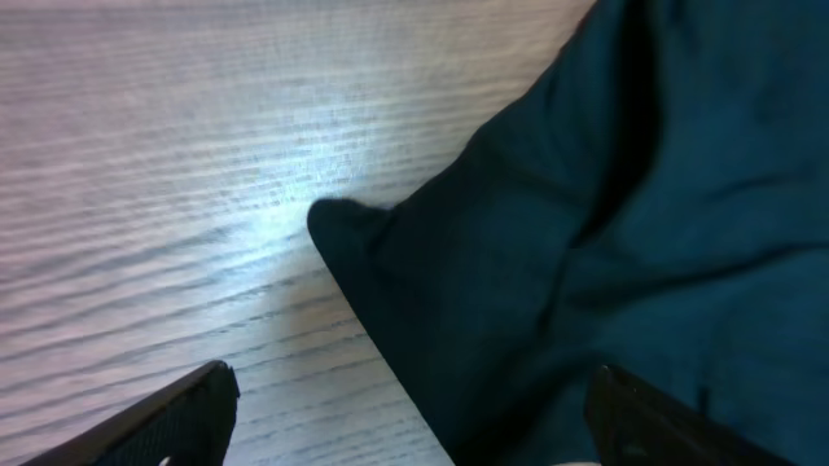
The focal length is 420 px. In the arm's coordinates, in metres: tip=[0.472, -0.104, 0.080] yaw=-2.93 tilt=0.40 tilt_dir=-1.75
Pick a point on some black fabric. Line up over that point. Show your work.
Black fabric: pixel (612, 240)
Spot straight below the gripper: (379, 303)
Error right in the image ≈ 0.098 m
Error up in the image ≈ 0.026 m
Image right, in the arm's axes = (cos(yaw), sin(yaw)) = (cos(-2.93), sin(-2.93)) = (-0.978, -0.210)
Image up, in the arm's axes = (-sin(yaw), cos(yaw)) = (0.210, -0.978)
Move = error right × image right + error up × image up = 0.098 × (-0.978, -0.210) + 0.026 × (0.210, -0.978) = (-0.090, -0.046) m
Goal = tip + move = (0.472, -0.104) + (-0.090, -0.046) = (0.382, -0.150) m
Length of the move = √((-0.090)² + (-0.046)²) = 0.101 m
Lined up already (within 0.02 m)? 0.101 ≥ 0.02, so no
